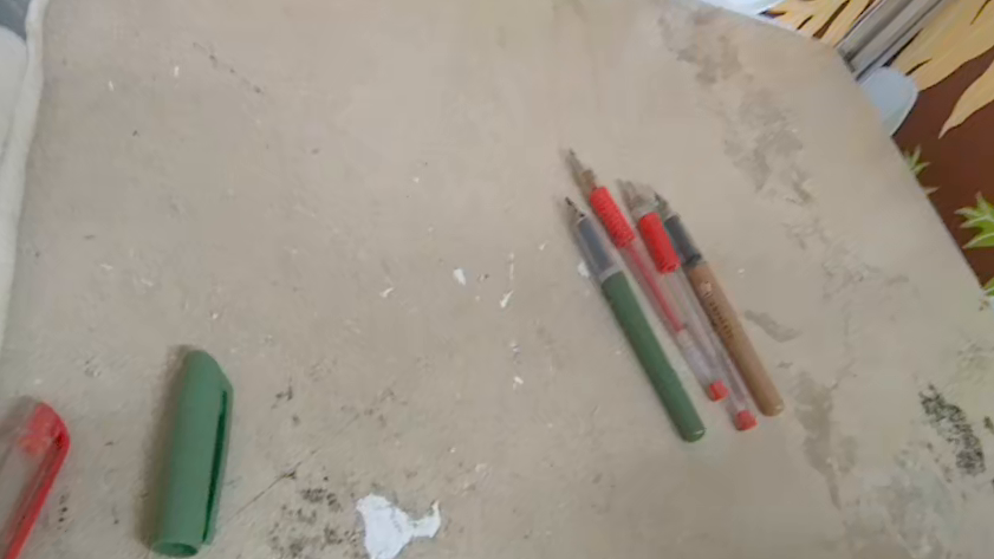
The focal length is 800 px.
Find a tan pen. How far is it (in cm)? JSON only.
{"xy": [714, 301], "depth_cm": 40.3}
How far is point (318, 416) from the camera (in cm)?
26.5
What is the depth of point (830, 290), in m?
0.487
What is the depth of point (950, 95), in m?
0.705
